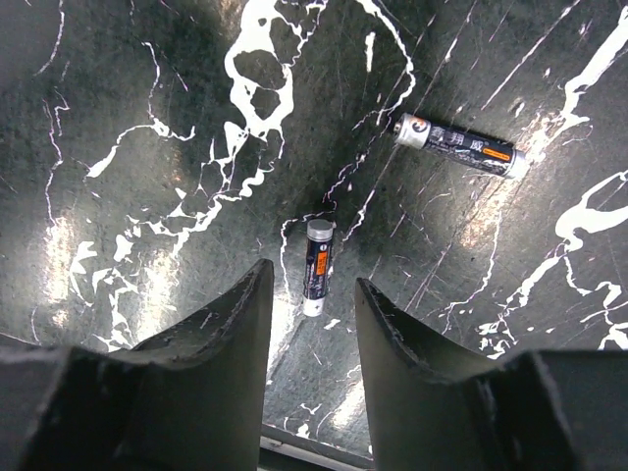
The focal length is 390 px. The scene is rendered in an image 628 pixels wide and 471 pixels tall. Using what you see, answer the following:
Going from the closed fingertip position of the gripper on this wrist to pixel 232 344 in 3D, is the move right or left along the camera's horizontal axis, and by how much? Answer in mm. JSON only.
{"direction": "left", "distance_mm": 17}

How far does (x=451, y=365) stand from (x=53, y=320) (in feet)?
0.681

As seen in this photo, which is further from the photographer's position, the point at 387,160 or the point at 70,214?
the point at 70,214

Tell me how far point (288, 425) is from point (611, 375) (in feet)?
0.708

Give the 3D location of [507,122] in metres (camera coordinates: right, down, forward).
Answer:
(0.063, -0.039, 0.126)

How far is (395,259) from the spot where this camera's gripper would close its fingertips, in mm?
36

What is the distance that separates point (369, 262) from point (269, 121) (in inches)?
2.69

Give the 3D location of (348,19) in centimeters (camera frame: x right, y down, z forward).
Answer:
(0.9, -6.7, 11.6)

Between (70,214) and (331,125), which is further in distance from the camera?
(70,214)

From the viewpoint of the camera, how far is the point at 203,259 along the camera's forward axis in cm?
16.7

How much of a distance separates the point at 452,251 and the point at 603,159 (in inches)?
2.32

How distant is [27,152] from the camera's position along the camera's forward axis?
0.149m

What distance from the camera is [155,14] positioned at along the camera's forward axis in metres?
0.120

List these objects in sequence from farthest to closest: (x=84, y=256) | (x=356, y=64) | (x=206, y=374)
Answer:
(x=84, y=256) → (x=356, y=64) → (x=206, y=374)

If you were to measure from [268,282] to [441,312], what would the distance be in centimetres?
7.8

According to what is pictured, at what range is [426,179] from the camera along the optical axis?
5.45 inches

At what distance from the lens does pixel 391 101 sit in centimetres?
12.6

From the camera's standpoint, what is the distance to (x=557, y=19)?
0.361ft

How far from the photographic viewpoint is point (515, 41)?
4.49 inches

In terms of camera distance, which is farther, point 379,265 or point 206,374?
point 379,265

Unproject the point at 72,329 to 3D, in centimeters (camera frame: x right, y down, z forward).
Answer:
(-12.8, 4.7, 19.9)

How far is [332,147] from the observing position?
136 mm

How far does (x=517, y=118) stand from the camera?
125 millimetres

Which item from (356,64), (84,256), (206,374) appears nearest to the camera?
(206,374)

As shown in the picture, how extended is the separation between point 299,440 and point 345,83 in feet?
0.670

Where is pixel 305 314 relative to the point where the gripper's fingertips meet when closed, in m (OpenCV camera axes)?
(-0.004, 0.015, 0.028)

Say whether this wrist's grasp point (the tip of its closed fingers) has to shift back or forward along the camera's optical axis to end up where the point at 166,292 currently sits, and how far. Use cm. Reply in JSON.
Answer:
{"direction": "forward", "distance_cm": 3.0}
